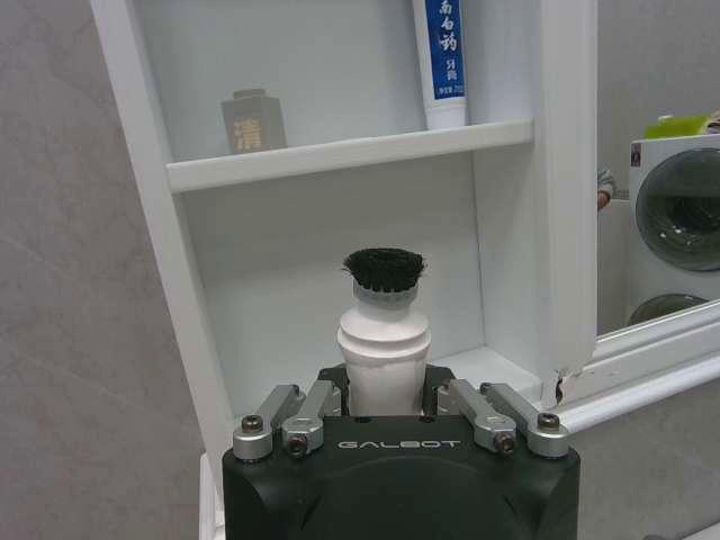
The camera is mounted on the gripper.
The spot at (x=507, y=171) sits 37.1 cm from the camera.
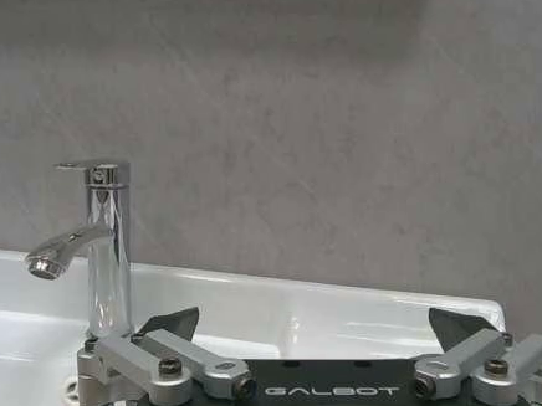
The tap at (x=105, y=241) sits 47.3 cm from the camera.
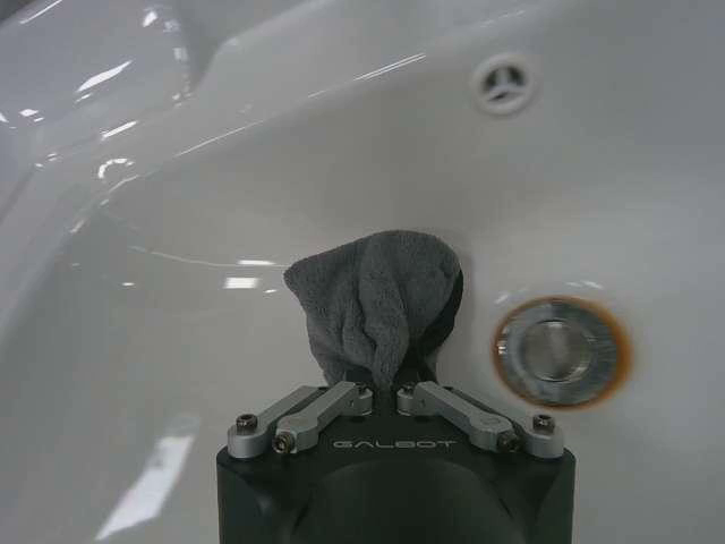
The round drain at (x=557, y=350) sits 22.7 cm from the camera.
